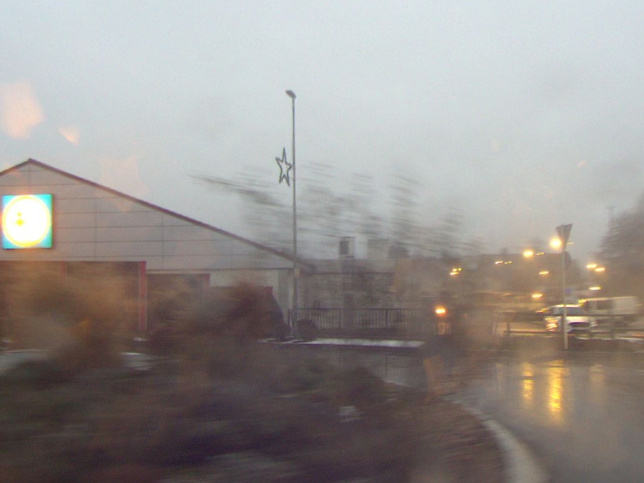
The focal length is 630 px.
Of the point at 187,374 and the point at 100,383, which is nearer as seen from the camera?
the point at 100,383

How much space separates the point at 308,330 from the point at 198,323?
407 centimetres

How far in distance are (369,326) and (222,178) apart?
1.71 metres

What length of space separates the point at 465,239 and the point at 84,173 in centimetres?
2790

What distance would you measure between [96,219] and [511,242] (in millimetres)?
28249

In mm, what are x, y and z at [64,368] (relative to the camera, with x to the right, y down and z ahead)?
(-2735, 1299, 6638)

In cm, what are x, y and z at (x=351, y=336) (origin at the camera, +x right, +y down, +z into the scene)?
(25, 77, 522)

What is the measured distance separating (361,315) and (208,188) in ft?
5.40

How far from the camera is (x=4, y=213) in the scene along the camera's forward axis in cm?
2984

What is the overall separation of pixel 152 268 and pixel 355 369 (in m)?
25.5

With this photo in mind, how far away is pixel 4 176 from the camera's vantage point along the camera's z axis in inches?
1190

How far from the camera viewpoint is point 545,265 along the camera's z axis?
167 ft

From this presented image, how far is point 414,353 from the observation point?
3.90 m

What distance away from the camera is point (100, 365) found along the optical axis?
6.53 meters

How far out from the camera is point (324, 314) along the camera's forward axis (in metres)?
4.81

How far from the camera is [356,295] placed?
5.27 m

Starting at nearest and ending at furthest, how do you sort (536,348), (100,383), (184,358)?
(100,383)
(184,358)
(536,348)

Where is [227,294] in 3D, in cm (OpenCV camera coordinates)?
(-128, 70, 848)

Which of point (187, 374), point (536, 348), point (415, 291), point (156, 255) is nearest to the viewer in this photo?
point (415, 291)

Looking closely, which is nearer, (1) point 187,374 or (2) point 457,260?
(2) point 457,260

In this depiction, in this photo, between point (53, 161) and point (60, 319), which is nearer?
point (60, 319)

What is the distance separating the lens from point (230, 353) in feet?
23.1

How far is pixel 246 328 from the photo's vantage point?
854 cm
